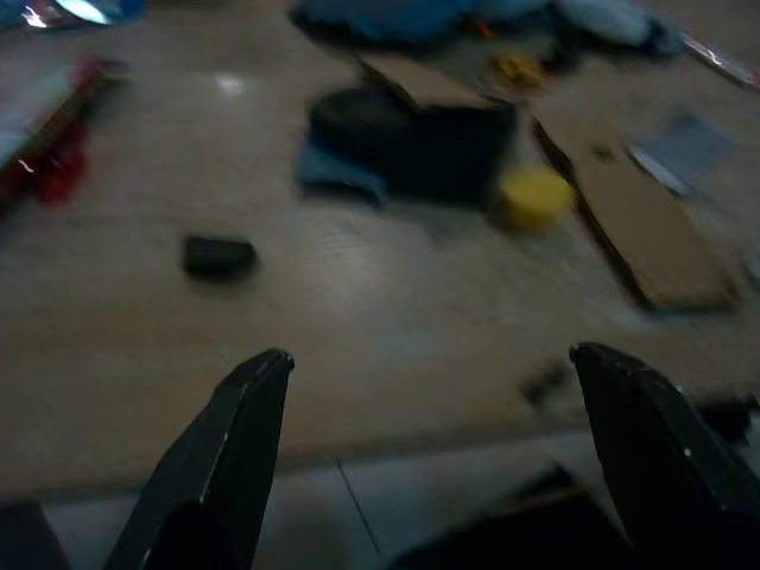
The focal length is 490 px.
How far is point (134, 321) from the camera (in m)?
0.198
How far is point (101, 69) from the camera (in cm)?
29.8
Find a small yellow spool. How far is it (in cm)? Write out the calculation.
Position in the image: (537, 196)
Edges: (504, 205), (573, 192)
Size in the image = sqrt((573 - 504)^2 + (205 - 192)^2) = 70 px
Real size ≈ 3.4 cm
Distance from the camera = focal length * real size / size in the image = 490 * 3.4 / 70 = 23.8 cm
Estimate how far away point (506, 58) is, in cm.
35.9
